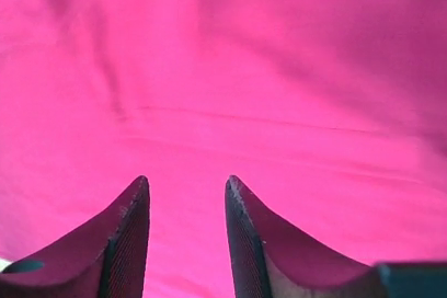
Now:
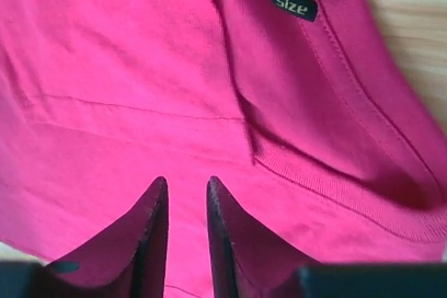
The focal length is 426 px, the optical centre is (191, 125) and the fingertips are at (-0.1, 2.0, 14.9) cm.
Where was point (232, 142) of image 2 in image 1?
[406, 160]
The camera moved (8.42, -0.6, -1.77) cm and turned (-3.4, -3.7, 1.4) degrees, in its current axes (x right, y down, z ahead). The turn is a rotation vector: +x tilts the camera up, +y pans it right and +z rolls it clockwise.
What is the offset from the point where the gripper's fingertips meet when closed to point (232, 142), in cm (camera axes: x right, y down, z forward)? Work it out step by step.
In image 1: (406, 160)
Lens distortion: small
Without the rotation = (406, 160) rotated by (3.4, 3.7, -1.4) degrees = (442, 130)
Shift in x = 442 - 232 = 210 px
Pixels from centre = 442 - 191 = 251 px
Depth = (focal length * move right - pixels from centre * move ahead) / shift = (426 * 8.42 - 251 * (-1.77)) / 210 = (3586.92 - (-444.27)) / 210 = 4031.19 / 210 = 19.2 cm
Right of the camera = (x - centre x) * depth / focal length = (232 - 191) * 19.2 / 426 = 1.8 cm
Down from the camera = (y - centre y) * depth / focal length = (142 - 125) * 19.2 / 426 = 0.8 cm
From the fingertips = (right, down, depth) - fingertips = (1.8, 0.8, 19.2) - (-0.1, 2.0, 14.9) = (1.9, -1.2, 4.3) cm
Between the fingers? no
